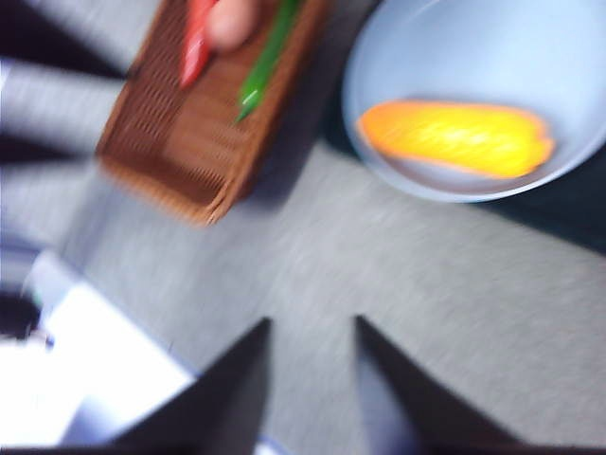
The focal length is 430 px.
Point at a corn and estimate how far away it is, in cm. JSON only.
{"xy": [489, 139], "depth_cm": 28.3}
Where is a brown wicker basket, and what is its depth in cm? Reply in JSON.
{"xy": [173, 144], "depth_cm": 47.4}
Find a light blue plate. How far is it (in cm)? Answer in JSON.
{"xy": [528, 54], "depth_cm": 31.8}
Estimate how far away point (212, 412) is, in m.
0.073
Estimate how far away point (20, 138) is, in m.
0.207
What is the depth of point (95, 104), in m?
0.572
